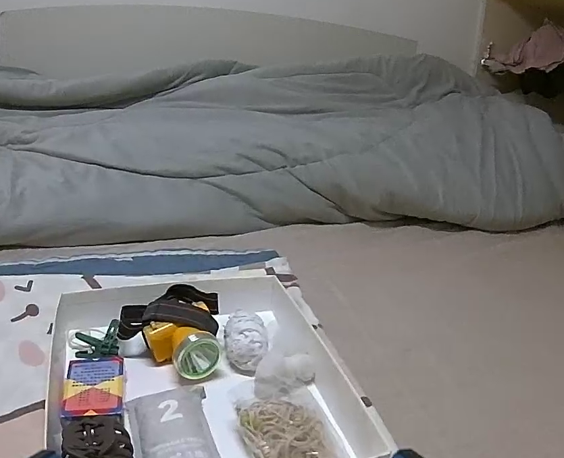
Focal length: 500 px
1. Say which is more distant from the camera: the spot at pixel (422,371) or the yellow headlamp at pixel (183,345).
In terms of distance to the camera, between the spot at pixel (422,371) and the yellow headlamp at pixel (183,345) the larger belongs to the spot at pixel (422,371).
2. I'm trying to figure out how much farther back the spot at pixel (453,248) is than the colourful card pack at pixel (93,388). Any idea?
The depth of the spot at pixel (453,248) exceeds that of the colourful card pack at pixel (93,388) by 48.2 cm.
3. nearer the camera? the shallow white box at pixel (337,399) or the bed at pixel (490,321)
Out of the shallow white box at pixel (337,399) and the bed at pixel (490,321), closest to the camera is the shallow white box.
4. Estimate the distance between the camera and the spot at pixel (248,426).
From the viewpoint of this photo, the spot at pixel (248,426) is 40.7 cm away.
5. Which is closer to the camera if you compare the spot at pixel (460,379) and the spot at pixel (405,262)?
Of the spot at pixel (405,262) and the spot at pixel (460,379), the one nearer the lens is the spot at pixel (460,379).
6. Does the spot at pixel (512,299) fall at a range of less than 50 cm from the camera? (yes/no)
No
7. So how far away from us is the spot at pixel (508,379) in this picture?
The z-distance from the camera to the spot at pixel (508,379) is 56.8 cm.
